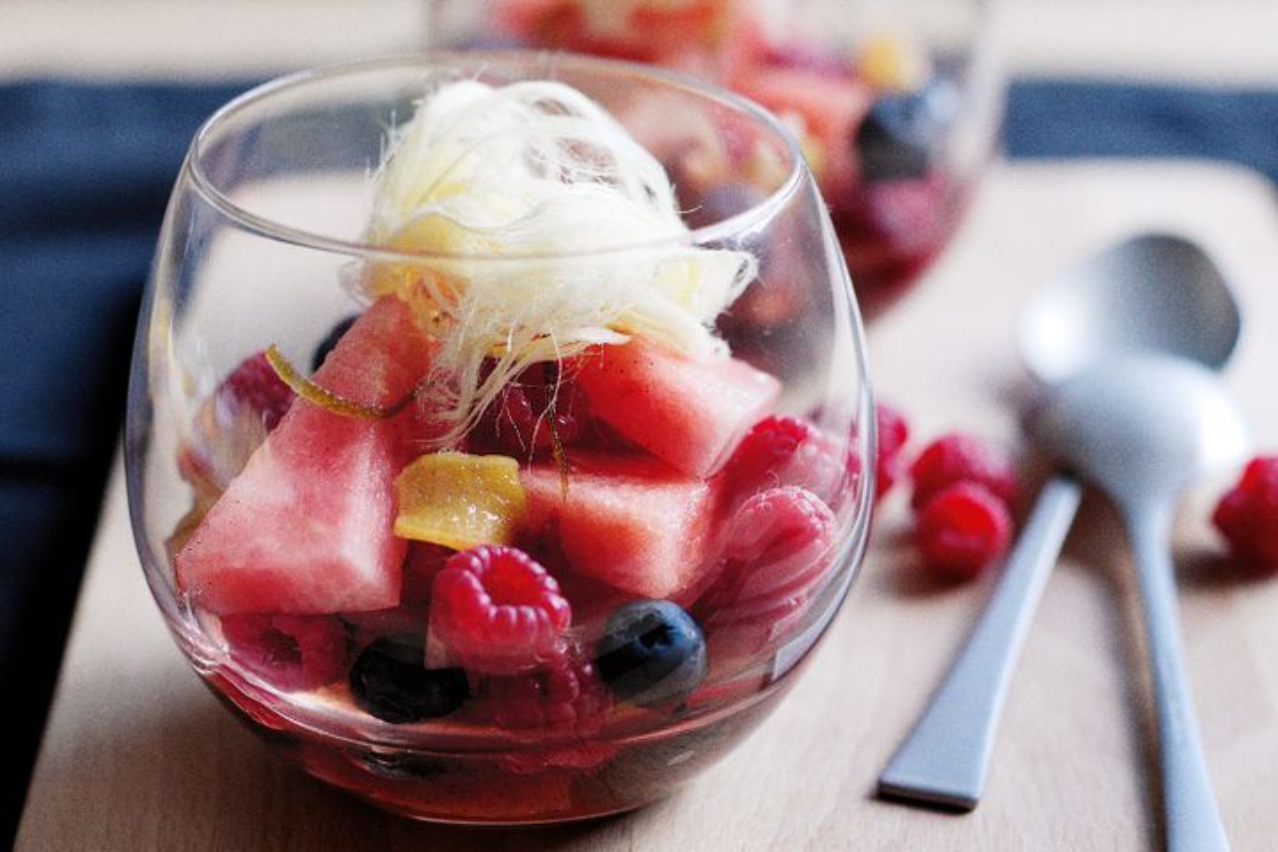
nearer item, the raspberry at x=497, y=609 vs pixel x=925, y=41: the raspberry at x=497, y=609
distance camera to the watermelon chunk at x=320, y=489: 0.275 m
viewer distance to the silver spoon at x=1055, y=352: 0.430 m
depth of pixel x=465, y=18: 0.462 m
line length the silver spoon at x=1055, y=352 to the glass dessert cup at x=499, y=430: 0.182 m
